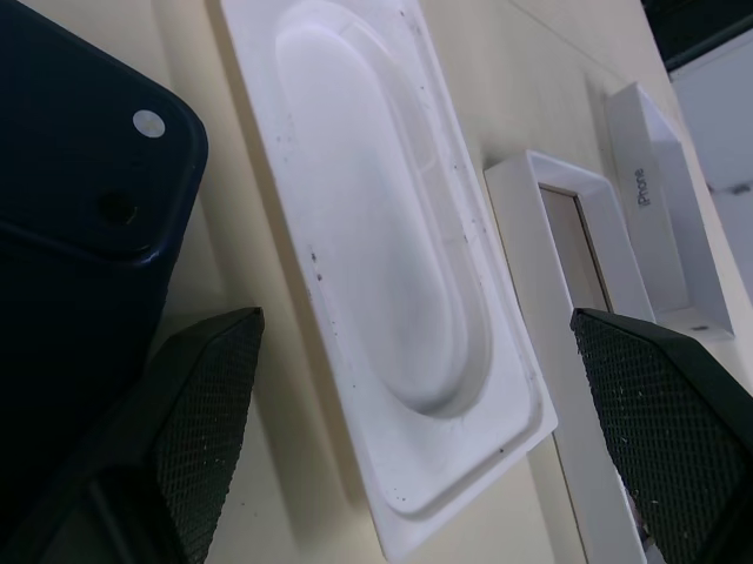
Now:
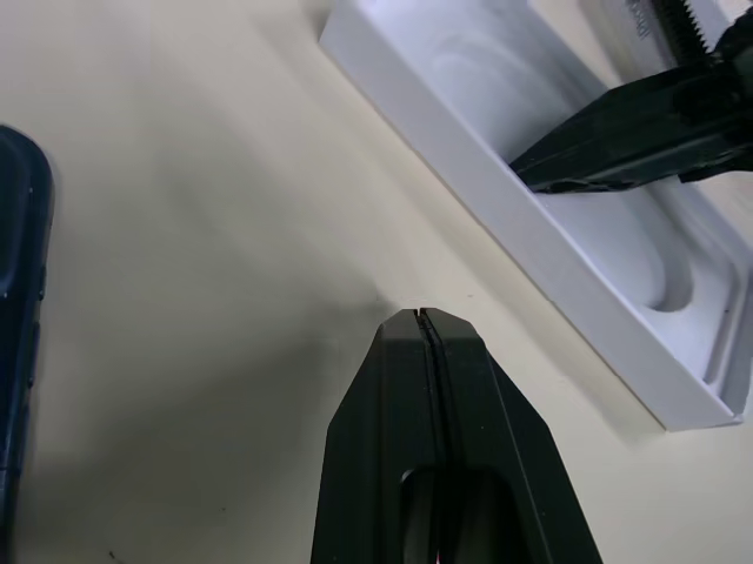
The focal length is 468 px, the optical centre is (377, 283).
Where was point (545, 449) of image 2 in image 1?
on the gripper
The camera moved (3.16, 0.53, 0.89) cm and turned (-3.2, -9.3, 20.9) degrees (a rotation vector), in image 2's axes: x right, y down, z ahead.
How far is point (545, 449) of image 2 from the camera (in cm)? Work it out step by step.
In image 1: it moves with the camera, so can't triangulate
Depth by eye ≈ 6.1 cm
